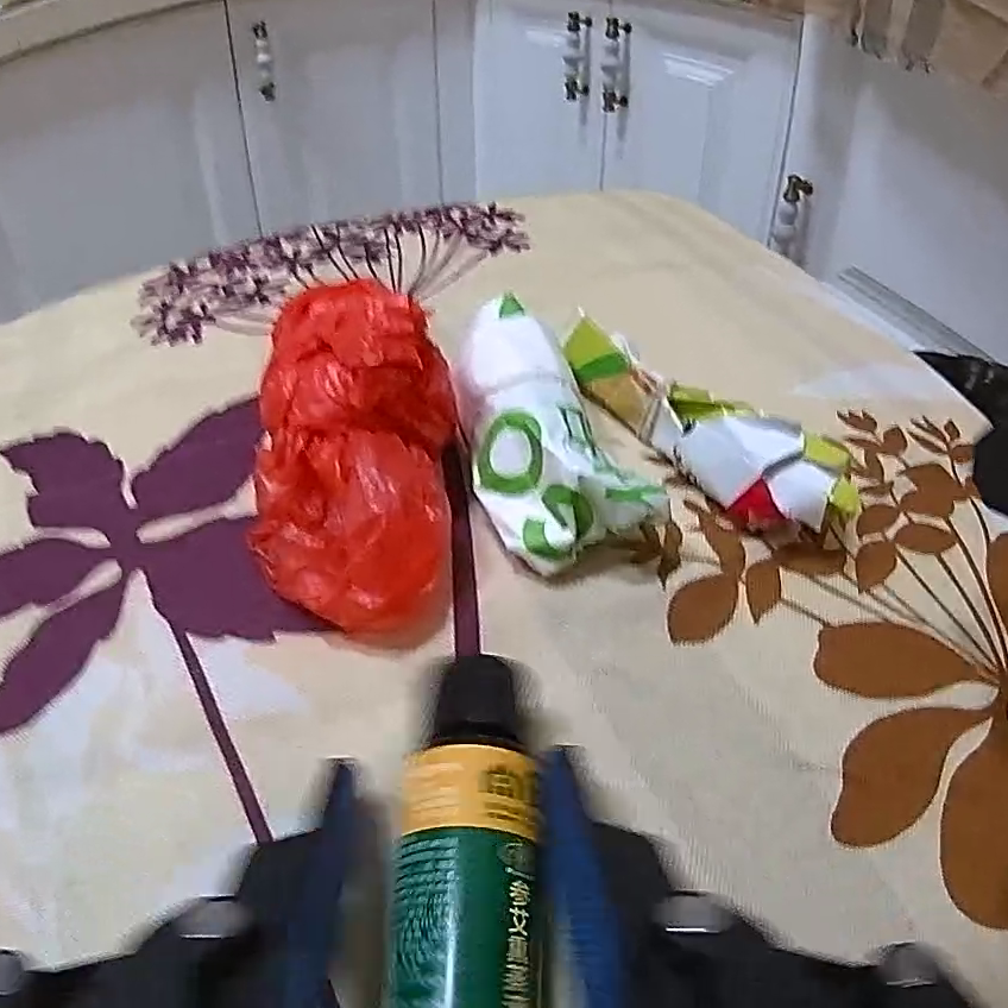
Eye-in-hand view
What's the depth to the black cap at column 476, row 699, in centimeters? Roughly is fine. Depth: 12 centimeters.
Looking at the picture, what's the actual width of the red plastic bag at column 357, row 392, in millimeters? 41 millimeters wide.
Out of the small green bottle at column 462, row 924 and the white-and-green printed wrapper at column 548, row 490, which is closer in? The small green bottle is the nearer one.
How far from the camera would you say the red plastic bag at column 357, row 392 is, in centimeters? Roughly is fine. I'd estimate 15 centimeters.
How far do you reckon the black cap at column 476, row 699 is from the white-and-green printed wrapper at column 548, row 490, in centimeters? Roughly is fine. The distance is about 5 centimeters.
